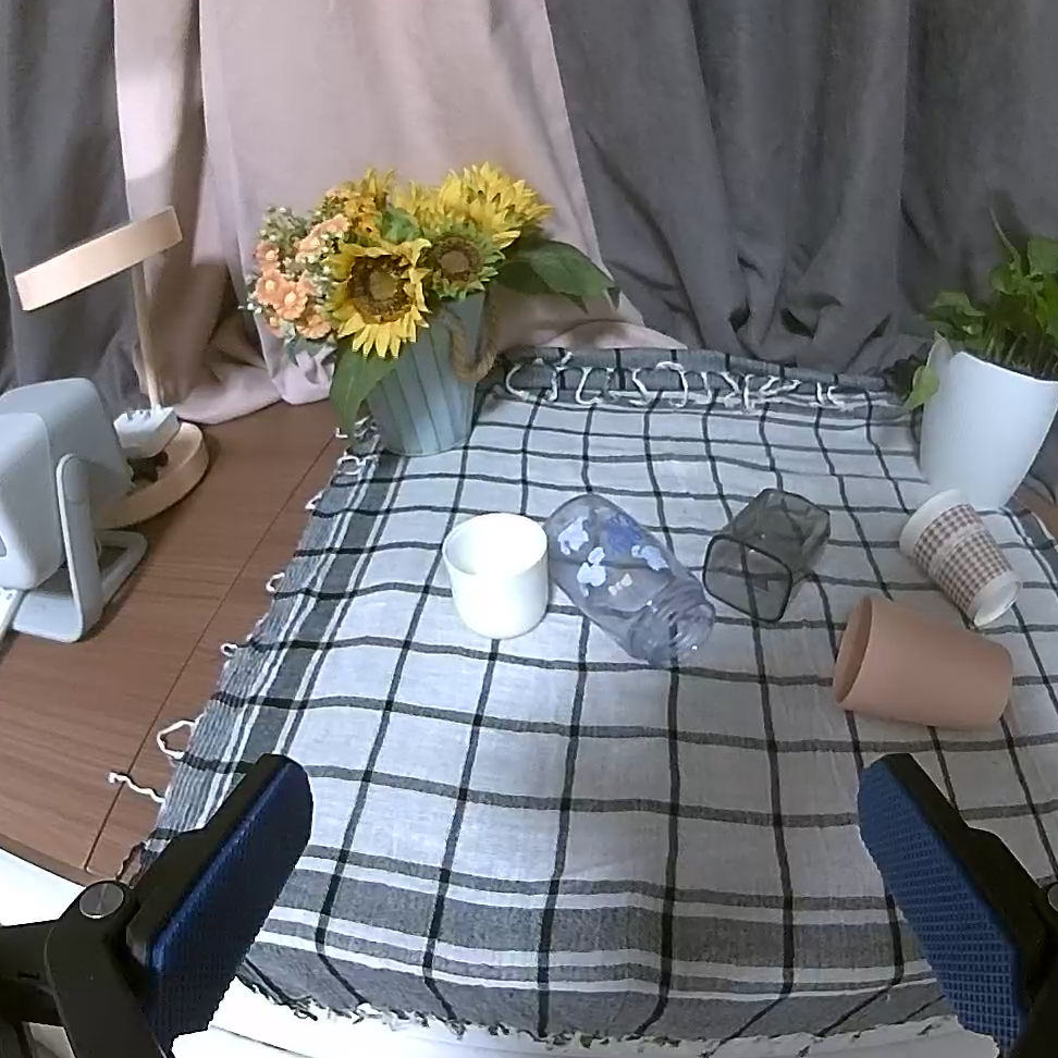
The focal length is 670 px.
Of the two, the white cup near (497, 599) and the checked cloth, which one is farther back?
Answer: The white cup.
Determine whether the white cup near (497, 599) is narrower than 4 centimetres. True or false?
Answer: False.
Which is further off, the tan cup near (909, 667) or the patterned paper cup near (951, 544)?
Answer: The patterned paper cup.
